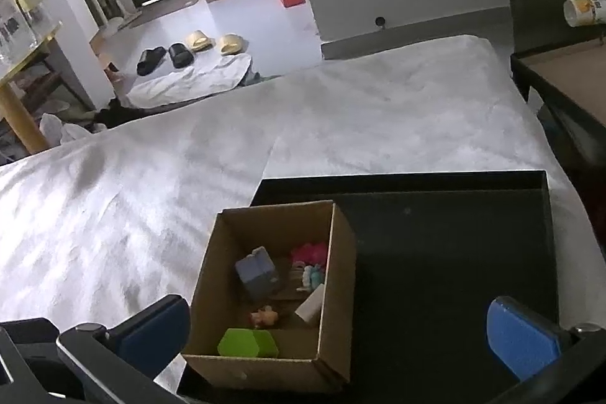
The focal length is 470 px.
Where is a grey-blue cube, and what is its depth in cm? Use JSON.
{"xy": [257, 269], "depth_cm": 49.7}
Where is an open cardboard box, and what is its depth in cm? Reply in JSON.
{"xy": [336, 324], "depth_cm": 41.7}
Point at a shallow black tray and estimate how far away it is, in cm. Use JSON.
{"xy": [454, 262], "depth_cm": 49.7}
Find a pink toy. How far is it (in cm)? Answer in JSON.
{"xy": [310, 253], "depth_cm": 51.4}
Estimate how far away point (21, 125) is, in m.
1.117
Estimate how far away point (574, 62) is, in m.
0.723
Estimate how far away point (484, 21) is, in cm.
168.7
